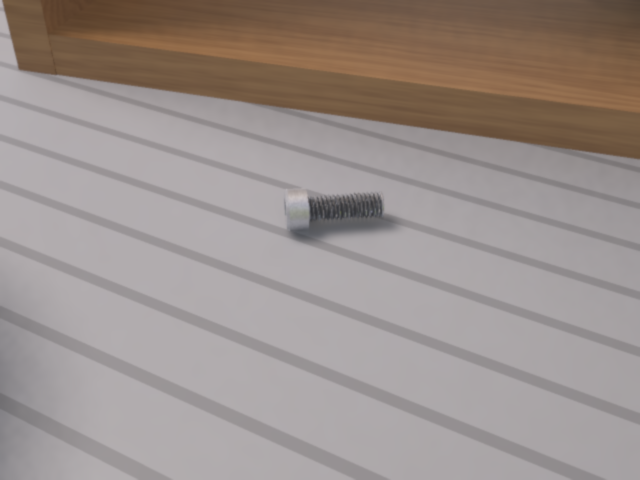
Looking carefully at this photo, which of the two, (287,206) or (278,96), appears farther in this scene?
(278,96)

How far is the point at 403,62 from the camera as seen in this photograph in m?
0.29

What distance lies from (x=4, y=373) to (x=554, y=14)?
254mm

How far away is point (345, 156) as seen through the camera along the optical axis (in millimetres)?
268

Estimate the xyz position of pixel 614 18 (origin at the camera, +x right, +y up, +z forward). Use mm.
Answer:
(121, 91, 323)

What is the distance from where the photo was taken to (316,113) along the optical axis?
0.959 ft

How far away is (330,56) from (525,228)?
0.10 meters

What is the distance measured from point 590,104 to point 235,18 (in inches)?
5.68

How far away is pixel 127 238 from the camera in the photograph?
0.23m

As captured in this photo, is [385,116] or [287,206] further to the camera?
[385,116]

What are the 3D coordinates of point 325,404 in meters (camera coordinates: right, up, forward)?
(0.001, -0.038, 0.181)

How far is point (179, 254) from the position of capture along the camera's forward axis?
0.738 ft

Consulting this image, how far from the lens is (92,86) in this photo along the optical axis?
309 mm

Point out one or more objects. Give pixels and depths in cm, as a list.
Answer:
- bolt [328,207]: 23.0 cm

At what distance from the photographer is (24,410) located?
0.18 meters

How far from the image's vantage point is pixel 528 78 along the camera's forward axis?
278mm

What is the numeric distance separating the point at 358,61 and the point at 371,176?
0.05 m

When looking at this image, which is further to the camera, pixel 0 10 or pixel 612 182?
pixel 0 10
